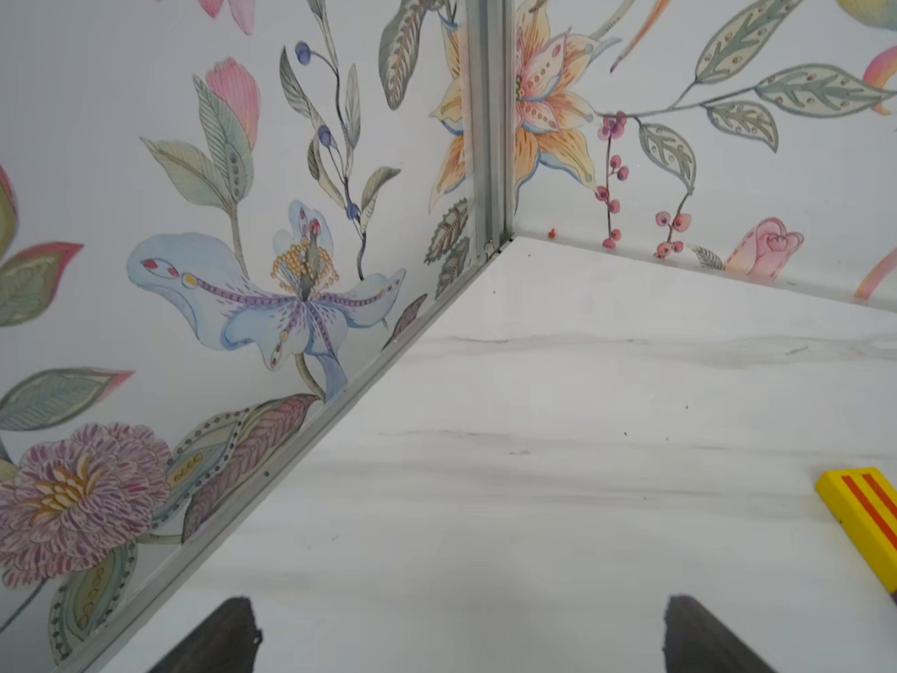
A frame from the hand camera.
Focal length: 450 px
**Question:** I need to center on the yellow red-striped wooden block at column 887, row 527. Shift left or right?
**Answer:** Right.

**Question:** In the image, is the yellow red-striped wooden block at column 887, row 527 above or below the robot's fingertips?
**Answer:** Above.

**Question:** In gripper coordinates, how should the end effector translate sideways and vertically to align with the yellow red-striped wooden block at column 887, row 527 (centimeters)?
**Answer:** Right: 20.6 cm; down: 7.4 cm.

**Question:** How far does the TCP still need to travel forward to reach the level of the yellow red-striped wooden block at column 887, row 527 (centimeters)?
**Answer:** ~10.0 cm.

